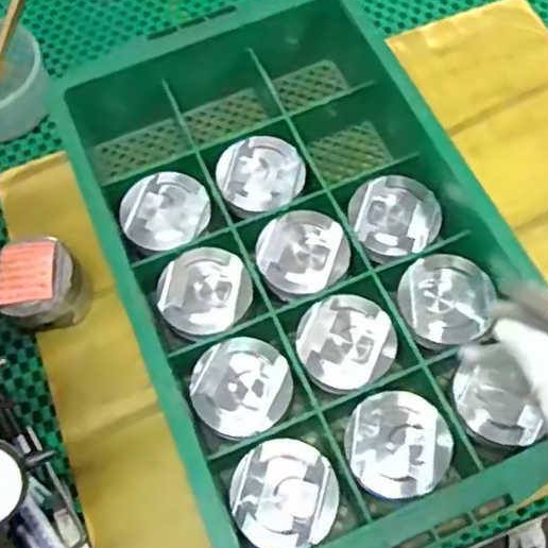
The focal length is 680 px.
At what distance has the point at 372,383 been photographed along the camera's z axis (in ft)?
1.86

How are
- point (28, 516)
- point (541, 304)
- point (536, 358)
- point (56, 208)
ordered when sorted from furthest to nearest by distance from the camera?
1. point (56, 208)
2. point (28, 516)
3. point (541, 304)
4. point (536, 358)

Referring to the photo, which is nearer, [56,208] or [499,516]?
[499,516]

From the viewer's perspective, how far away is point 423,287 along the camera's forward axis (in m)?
0.60

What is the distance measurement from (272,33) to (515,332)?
17.24 inches

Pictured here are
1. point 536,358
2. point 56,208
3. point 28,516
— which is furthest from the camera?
point 56,208

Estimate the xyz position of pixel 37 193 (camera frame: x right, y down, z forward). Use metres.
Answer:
(-0.255, -0.087, 0.738)

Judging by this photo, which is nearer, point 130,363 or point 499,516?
point 499,516

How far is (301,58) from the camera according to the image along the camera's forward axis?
0.76 m

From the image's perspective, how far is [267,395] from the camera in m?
0.57

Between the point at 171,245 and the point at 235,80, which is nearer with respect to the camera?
the point at 171,245

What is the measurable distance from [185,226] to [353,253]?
0.16m

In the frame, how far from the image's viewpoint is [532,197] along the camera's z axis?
2.358 feet

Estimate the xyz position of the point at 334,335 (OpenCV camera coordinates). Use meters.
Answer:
(0.051, 0.052, 0.586)

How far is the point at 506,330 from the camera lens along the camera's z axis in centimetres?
42.1

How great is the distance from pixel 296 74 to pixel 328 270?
0.27m

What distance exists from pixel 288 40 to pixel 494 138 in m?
0.24

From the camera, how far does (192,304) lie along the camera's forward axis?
602 millimetres

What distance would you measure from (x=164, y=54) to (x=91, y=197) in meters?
0.18

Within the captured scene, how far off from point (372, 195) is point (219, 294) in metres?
0.17

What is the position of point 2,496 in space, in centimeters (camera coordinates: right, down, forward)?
(-17.5, 14.4, 43.7)

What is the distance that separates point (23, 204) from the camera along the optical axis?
738 mm

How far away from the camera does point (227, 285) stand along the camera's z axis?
0.61 m
